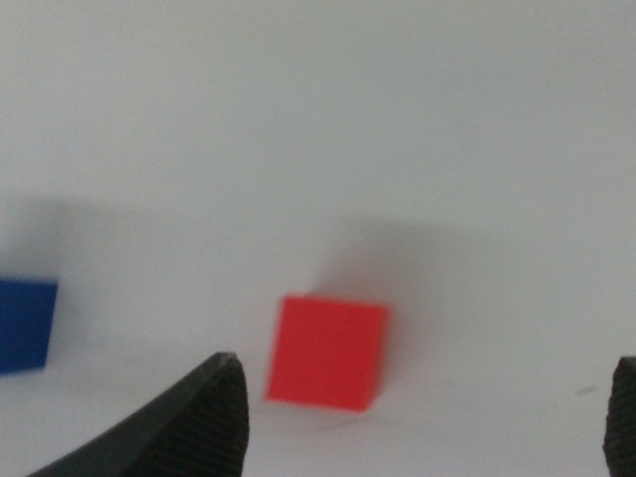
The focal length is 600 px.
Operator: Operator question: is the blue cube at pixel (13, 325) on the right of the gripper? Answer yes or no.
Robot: No
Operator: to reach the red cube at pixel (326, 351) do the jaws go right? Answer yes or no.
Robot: No
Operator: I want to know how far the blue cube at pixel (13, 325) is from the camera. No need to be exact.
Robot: 32 centimetres
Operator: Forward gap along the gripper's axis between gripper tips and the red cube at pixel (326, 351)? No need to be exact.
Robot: 13 centimetres
